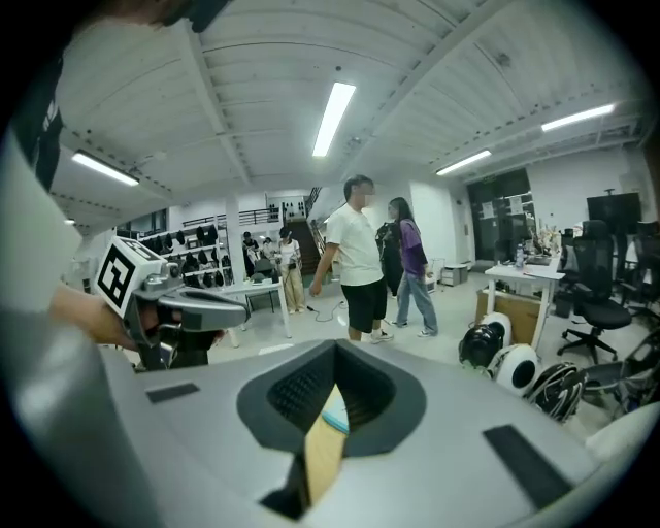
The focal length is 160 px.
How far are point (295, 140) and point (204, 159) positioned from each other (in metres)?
1.655

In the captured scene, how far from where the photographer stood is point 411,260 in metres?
1.496

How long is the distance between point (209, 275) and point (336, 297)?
2.658 m

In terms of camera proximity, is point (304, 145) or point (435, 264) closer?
point (304, 145)

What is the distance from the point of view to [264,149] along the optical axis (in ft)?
7.208

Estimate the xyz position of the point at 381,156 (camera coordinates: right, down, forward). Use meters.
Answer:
(0.949, -2.234, 2.845)

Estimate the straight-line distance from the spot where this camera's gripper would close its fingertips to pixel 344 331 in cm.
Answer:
211.5

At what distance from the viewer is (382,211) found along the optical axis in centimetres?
407.4

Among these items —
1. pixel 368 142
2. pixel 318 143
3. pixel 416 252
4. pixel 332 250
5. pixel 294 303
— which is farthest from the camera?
pixel 294 303

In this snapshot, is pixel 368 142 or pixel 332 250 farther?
pixel 368 142

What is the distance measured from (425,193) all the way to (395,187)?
0.737m

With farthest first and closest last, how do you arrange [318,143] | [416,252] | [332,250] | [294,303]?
[294,303]
[318,143]
[416,252]
[332,250]

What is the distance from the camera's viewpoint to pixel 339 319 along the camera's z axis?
95.37 inches

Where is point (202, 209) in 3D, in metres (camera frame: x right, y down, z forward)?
(-6.432, -2.513, 5.925)

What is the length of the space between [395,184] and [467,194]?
2.641 meters

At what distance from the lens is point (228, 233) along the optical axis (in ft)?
9.551

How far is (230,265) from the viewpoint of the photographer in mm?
2952

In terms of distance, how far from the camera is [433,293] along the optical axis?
9.233 feet

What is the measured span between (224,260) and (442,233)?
198.11 inches

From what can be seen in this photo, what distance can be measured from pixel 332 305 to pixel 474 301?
2.604 meters

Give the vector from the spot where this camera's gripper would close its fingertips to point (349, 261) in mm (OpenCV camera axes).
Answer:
(104, -57, 1041)

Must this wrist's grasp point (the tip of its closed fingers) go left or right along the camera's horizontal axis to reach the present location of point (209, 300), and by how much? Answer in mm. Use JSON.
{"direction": "left", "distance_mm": 165}

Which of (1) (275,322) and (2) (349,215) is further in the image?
(1) (275,322)

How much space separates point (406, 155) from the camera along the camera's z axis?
281.3 cm

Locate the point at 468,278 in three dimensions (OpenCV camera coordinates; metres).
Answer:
(3.350, 0.432, 3.213)

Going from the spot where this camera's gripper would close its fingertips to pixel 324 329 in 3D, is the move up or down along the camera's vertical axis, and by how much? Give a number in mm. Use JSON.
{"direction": "down", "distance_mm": 928}

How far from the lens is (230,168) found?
2461 millimetres
